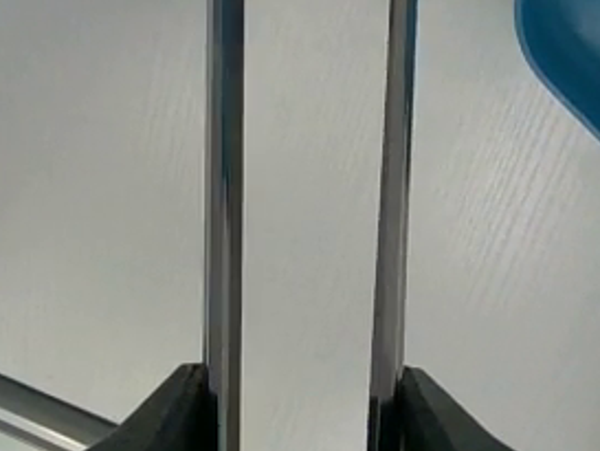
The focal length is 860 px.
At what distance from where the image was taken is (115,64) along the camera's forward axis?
0.381m

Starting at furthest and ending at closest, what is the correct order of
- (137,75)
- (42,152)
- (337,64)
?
(42,152) > (137,75) > (337,64)

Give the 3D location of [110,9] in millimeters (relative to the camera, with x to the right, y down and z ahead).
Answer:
(-80, -91, 370)

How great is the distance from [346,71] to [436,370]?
0.146 meters

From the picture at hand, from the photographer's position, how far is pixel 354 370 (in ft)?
1.361

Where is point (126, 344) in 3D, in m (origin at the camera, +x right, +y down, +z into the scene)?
(-0.091, 0.062, 0.450)

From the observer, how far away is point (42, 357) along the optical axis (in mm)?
473

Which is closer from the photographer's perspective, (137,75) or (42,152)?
(137,75)

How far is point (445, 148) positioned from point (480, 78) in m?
0.032

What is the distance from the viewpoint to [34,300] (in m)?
0.456

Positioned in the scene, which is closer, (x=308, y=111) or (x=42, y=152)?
(x=308, y=111)

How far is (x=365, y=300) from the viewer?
0.396m

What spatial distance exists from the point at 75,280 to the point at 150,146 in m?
0.093

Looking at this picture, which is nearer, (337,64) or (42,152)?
(337,64)

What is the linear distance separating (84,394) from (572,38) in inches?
12.46

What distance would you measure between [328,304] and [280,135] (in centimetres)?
8.4

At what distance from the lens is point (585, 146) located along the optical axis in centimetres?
33.5

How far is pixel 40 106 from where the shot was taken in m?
0.402

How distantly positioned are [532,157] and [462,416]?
24.8 centimetres

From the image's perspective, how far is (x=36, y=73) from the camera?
0.395 meters

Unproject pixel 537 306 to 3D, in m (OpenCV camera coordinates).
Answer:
(0.103, 0.035, 0.371)

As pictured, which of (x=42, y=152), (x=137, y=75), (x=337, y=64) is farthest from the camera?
(x=42, y=152)

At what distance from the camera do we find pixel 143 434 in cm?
10.7
